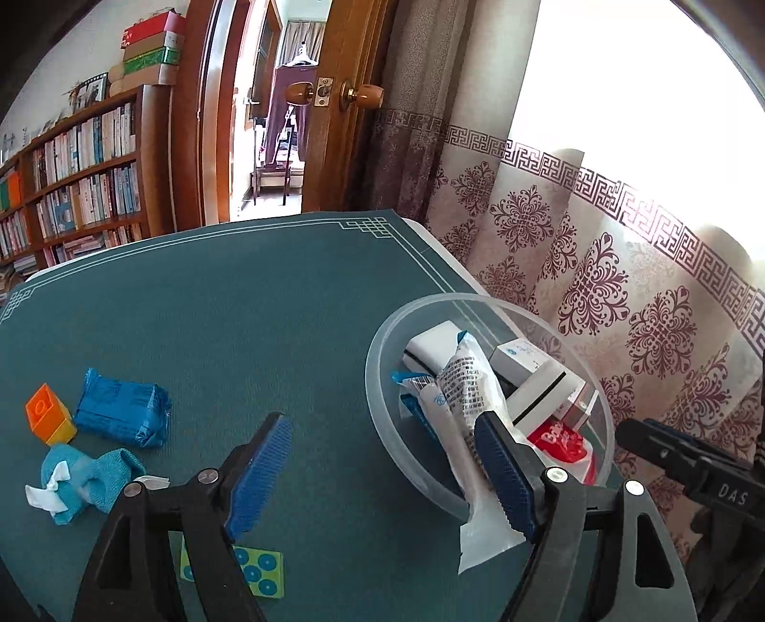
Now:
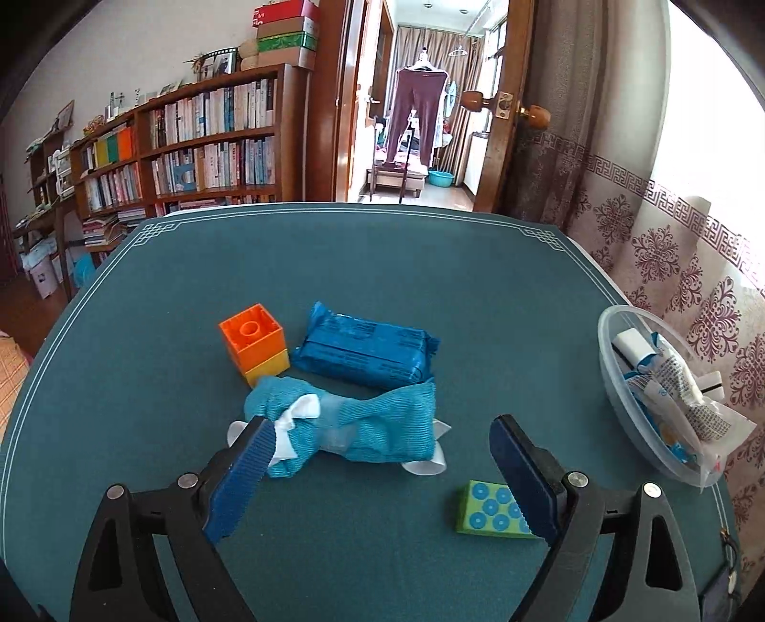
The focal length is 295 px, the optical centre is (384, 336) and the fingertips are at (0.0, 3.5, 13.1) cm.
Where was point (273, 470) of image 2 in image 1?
[56, 520]
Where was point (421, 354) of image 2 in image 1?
[149, 410]
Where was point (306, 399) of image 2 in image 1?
[60, 466]
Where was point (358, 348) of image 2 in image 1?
[106, 411]
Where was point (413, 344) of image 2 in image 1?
[142, 402]
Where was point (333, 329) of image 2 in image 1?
[94, 395]
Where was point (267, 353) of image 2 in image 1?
[54, 424]
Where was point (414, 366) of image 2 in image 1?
[141, 424]
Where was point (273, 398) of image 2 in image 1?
[49, 464]
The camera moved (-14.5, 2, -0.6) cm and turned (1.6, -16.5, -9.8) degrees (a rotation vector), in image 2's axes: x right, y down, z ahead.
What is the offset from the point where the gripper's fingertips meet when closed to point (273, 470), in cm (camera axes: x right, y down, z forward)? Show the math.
In image 1: (56, 520)
Lens distortion: too large to triangulate
Depth ≈ 12.3 cm
Right of the camera ≈ -5.3 cm
Down from the camera ≈ 6.4 cm
Offset = (right, down, depth) - fingertips = (-5.3, 6.4, 12.3) - (0.0, 3.5, 13.1) = (-5.3, 2.9, -0.8) cm
Would the fingertips close on that exact spot? no
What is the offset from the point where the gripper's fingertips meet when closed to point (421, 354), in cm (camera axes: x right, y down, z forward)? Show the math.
In image 1: (149, 410)
Lens distortion: too large to triangulate
Depth ≈ 19.6 cm
Right of the camera = (x - centre x) · depth / focal length = (421 - 384) · 19.6 / 295 = 2.5 cm
Down from the camera = (y - centre y) · depth / focal length = (354 - 336) · 19.6 / 295 = 1.2 cm
Offset = (right, down, depth) - fingertips = (2.5, 1.2, 19.6) - (0.0, 3.5, 13.1) = (2.5, -2.3, 6.5) cm
Would the fingertips close on that exact spot? no
